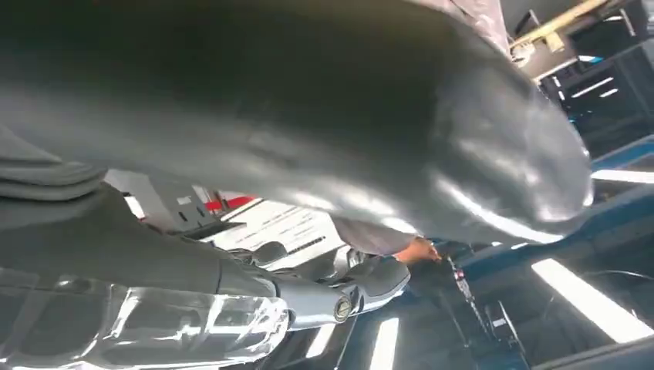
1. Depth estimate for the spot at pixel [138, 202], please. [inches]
Maybe 49.1 inches.
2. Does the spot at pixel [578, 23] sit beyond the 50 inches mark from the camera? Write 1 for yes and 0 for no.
1
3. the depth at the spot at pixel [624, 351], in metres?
Around 1.866 metres.
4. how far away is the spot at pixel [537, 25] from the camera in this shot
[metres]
Maybe 2.238 metres.
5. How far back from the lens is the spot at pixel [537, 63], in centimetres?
248.6 centimetres from the camera.
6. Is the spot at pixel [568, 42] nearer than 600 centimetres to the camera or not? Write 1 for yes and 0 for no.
1
